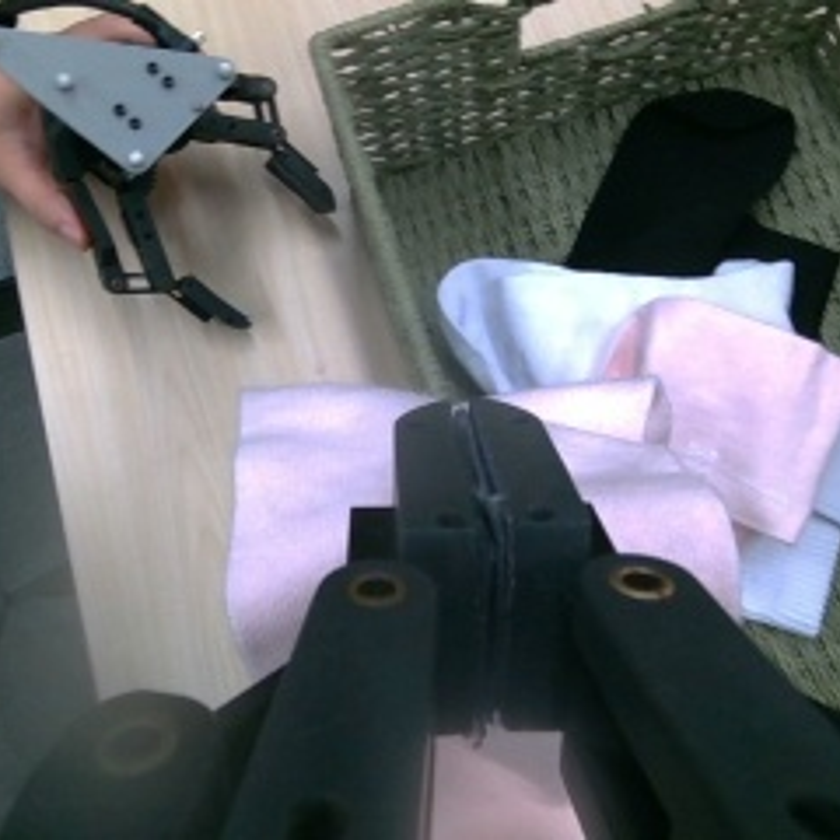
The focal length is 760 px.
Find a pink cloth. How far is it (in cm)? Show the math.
Pixel: (764, 393)
Opposite edges: (605, 362), (828, 455)
Apparent size = sqrt((828 - 605)^2 + (455 - 362)^2) = 242 px
True size: about 9.4 cm
Depth = focal length * true size / apparent size = 760 * 9.4 / 242 = 29.5 cm
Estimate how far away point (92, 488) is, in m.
0.393
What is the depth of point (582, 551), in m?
0.079
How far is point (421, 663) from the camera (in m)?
0.061
